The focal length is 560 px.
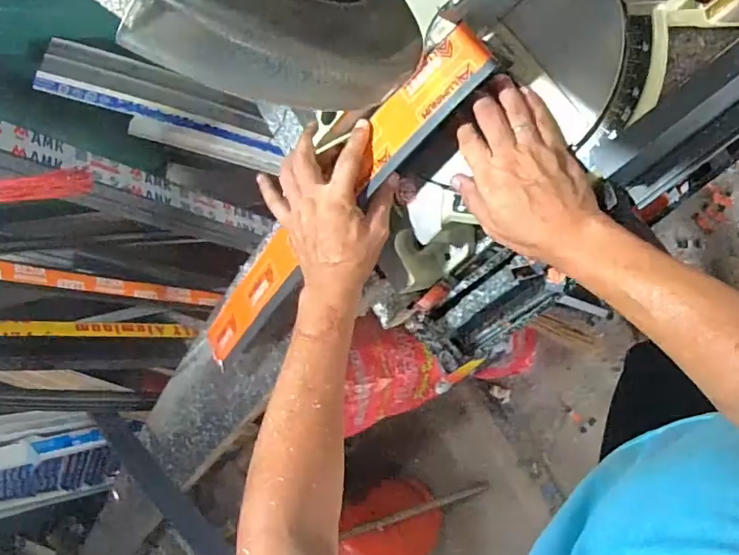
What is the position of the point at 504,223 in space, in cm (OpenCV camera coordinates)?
(10.9, -4.4, 43.9)

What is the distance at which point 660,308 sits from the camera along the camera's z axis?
0.340m

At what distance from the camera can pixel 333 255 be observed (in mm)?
509

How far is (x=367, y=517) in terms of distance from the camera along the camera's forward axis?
1358mm

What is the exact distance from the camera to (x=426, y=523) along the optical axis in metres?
1.476

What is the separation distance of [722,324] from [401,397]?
2.861 feet

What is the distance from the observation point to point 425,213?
0.539 meters

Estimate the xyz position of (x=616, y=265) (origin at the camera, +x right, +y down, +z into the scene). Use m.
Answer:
(0.177, -0.010, 0.371)

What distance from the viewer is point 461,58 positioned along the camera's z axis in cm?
43.8

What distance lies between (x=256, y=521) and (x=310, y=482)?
5.2 centimetres

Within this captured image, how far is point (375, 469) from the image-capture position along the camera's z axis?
1397mm

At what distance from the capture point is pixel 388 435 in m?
1.428

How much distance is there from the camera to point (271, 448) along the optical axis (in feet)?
1.328

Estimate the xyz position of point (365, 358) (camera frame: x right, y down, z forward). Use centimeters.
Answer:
(-0.9, 15.5, 107.1)
